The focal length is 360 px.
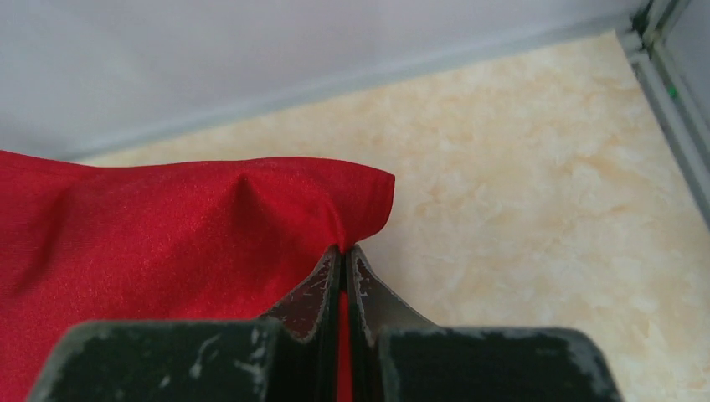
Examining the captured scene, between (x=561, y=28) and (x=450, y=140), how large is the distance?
0.190m

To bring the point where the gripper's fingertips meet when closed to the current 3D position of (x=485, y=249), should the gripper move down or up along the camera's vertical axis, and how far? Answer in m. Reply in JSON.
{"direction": "down", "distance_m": 0.024}

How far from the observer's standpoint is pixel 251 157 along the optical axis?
0.466 meters

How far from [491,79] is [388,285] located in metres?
0.258

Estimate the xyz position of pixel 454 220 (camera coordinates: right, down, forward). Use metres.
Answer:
(0.099, 0.017, 0.363)

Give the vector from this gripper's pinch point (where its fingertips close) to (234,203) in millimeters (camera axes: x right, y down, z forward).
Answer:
(-61, -21, 45)

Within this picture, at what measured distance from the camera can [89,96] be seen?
1.613ft

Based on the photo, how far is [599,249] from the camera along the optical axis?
0.318 m

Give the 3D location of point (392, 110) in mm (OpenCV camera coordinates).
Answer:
(44, -110, 432)

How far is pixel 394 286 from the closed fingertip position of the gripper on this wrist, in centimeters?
22.0

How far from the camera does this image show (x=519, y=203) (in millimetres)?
352

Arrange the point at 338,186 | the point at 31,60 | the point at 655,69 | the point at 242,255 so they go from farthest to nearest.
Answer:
the point at 31,60 > the point at 655,69 > the point at 242,255 > the point at 338,186

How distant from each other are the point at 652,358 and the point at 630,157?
17.7 cm

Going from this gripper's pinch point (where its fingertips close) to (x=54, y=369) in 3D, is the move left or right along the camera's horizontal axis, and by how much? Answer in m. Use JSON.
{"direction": "left", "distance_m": 0.022}

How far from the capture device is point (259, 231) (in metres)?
0.196

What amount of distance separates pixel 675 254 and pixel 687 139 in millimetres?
114

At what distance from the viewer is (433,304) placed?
340mm

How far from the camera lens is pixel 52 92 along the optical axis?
1.579ft

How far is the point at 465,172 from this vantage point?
37.8 centimetres

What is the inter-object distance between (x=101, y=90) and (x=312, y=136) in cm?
30.1

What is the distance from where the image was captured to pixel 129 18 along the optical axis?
0.390m

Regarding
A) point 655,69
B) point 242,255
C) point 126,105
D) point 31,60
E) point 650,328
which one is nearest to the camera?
point 242,255

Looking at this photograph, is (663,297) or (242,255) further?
(663,297)

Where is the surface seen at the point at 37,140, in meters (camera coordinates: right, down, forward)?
(-0.512, -0.102, 0.575)

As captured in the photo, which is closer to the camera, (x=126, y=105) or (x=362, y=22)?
(x=362, y=22)

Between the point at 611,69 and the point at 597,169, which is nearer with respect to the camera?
the point at 597,169

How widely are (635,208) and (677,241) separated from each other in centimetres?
4.0
